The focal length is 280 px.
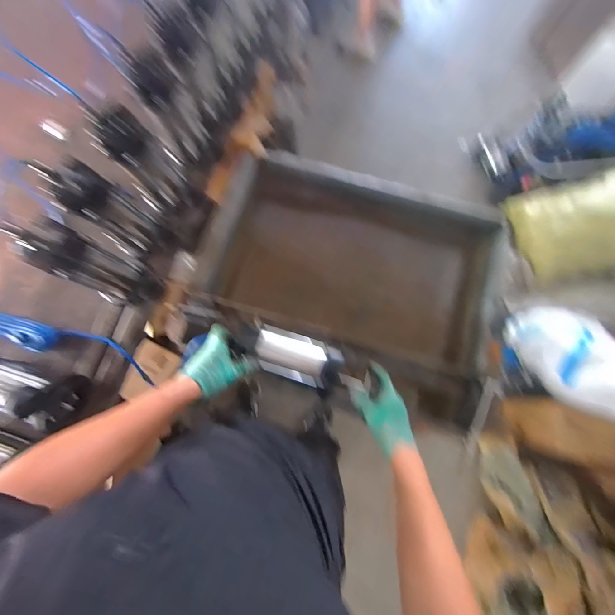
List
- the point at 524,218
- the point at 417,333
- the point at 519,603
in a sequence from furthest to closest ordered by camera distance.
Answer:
the point at 524,218 → the point at 519,603 → the point at 417,333

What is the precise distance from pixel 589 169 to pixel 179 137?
1649mm

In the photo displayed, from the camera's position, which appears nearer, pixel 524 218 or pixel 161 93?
pixel 161 93

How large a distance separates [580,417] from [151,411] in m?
1.483

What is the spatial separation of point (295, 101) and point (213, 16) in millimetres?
858

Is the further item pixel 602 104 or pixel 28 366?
pixel 602 104

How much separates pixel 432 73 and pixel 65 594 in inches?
110.84

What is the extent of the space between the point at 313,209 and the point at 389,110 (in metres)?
2.048

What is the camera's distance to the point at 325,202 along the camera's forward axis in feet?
2.686

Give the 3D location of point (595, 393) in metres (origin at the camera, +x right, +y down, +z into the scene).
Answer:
(1.053, 0.315, 1.041)

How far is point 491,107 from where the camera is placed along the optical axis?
1897 mm

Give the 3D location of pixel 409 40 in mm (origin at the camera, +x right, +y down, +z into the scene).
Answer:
(715, -1881, 2005)

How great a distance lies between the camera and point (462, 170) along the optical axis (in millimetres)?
1661

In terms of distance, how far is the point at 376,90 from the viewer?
87.63 inches

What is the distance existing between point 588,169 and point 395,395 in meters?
1.493

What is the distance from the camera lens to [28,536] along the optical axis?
207mm

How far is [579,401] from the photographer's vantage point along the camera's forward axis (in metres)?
1.102

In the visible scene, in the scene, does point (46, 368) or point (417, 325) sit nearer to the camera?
point (46, 368)

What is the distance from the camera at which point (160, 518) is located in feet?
0.817

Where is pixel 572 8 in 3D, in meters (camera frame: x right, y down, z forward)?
(1.414, -1.593, 1.520)

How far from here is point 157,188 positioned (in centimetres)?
67.2

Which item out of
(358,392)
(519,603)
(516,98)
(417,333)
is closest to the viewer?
(358,392)

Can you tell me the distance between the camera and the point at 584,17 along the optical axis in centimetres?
149.0
